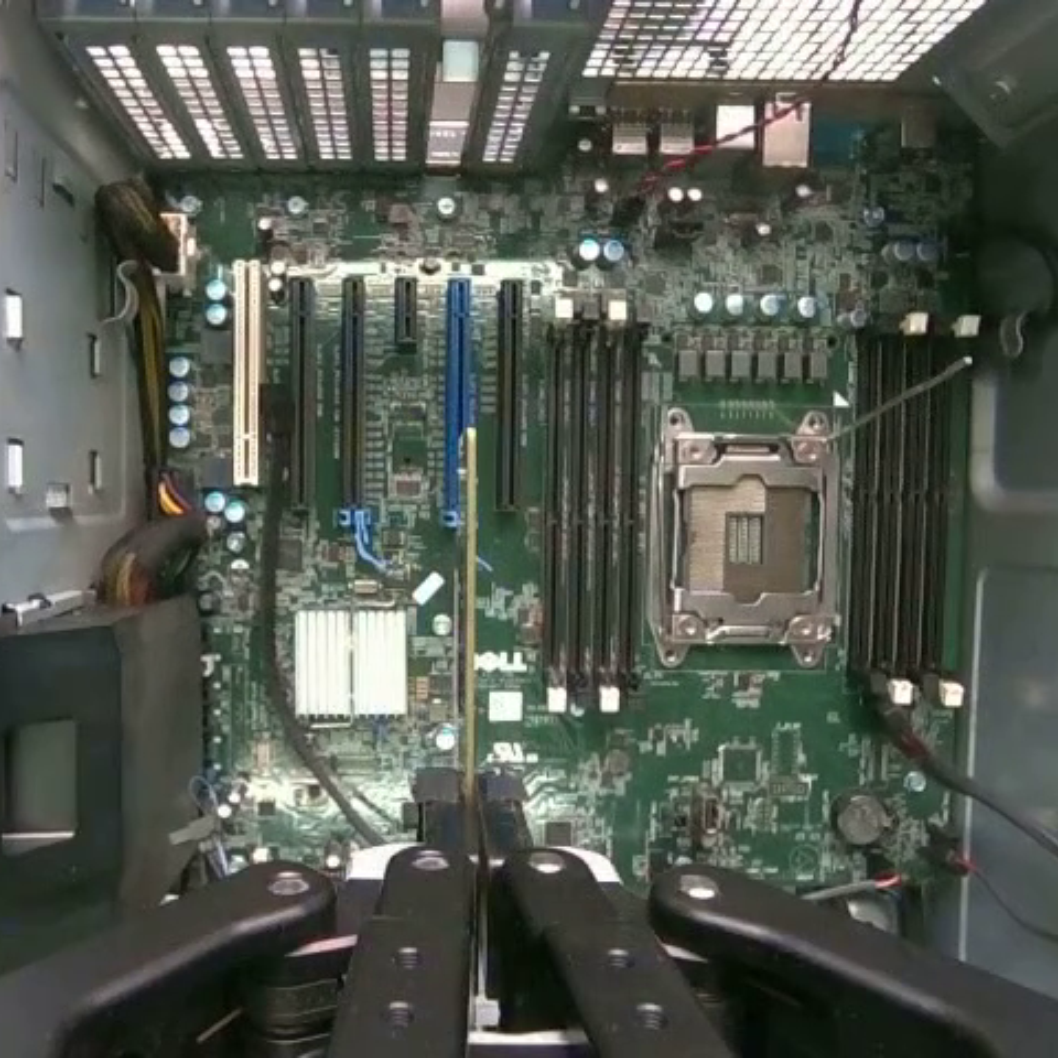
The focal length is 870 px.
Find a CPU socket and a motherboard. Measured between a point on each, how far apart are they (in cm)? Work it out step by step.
CPU socket: pixel (743, 541), depth ≈ 34.8 cm
Motherboard: pixel (655, 364), depth ≈ 34.6 cm
Offset in the image plane ≈ 7.9 cm
Depth offset = 34.8 - 34.6 = 0.2 cm
Straight-line distance = √(offset in the image plane² + depth offset²) = √(7.9² + 0.2²) = 7.9 cm
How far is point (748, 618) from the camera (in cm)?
34.6
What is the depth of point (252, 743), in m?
0.352
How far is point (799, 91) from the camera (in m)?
0.308
